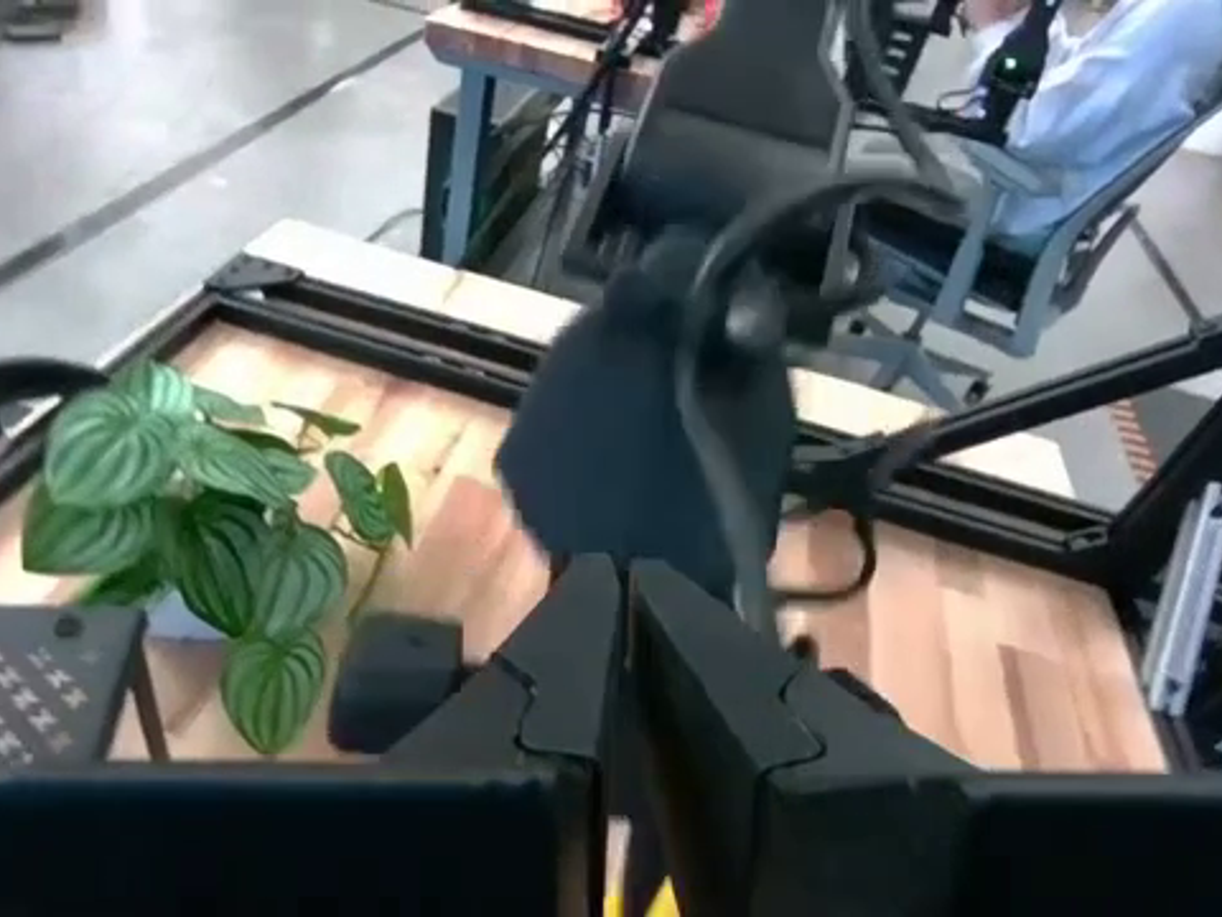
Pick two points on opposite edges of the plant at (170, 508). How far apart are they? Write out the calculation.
True size ≈ 14.7 cm
Opposite edges: (46, 438), (333, 602)
Size in pixels = √((333 - 46)² + (602 - 438)²) = 331 px
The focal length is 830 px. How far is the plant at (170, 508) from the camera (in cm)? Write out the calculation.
Depth = focal length × true size / size in pixels = 830 × 14.7 / 331 = 36.9 cm
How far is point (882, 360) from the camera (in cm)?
223.6
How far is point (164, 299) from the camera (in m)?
2.153
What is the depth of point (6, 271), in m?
2.134
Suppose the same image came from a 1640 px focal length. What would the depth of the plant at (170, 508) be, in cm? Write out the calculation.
Depth = focal length × true size / size in pixels = 1640 × 14.7 / 331 = 72.8 cm
